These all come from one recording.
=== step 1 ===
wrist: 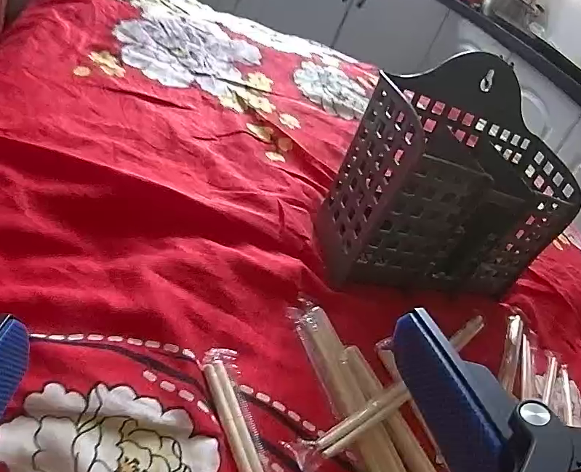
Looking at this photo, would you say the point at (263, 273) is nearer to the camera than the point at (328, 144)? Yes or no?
Yes.

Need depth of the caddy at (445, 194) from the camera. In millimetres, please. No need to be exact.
253 mm.

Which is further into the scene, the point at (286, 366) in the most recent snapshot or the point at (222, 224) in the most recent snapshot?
The point at (222, 224) in the most recent snapshot.

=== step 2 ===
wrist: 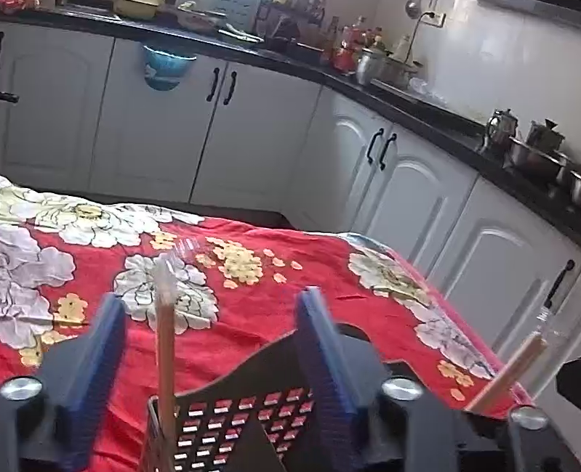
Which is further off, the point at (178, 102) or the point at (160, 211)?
The point at (178, 102).

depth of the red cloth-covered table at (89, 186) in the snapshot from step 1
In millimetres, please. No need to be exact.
240 mm.

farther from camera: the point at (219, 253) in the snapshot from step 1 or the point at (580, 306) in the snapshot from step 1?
The point at (580, 306) in the snapshot from step 1.

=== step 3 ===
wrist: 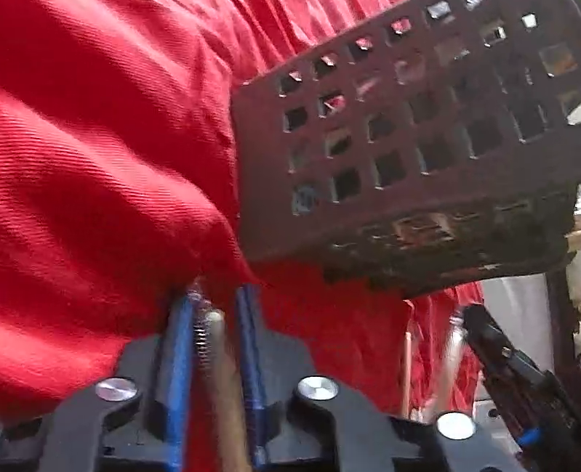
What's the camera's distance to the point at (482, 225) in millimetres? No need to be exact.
137 mm.

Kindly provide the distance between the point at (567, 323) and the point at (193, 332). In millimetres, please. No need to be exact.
996 mm.

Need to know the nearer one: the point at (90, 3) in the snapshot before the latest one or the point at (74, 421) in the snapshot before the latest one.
The point at (74, 421) in the snapshot before the latest one.

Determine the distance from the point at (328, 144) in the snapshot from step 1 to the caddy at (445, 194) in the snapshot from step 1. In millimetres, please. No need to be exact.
182 mm.

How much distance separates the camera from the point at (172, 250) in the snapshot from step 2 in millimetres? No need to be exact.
489 mm.

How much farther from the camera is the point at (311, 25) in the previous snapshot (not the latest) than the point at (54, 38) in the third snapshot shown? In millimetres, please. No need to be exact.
1935 mm.

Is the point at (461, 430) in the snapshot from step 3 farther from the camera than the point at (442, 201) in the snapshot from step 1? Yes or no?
No.

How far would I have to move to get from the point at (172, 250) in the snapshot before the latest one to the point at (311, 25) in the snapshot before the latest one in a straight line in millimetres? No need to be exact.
1858 mm.

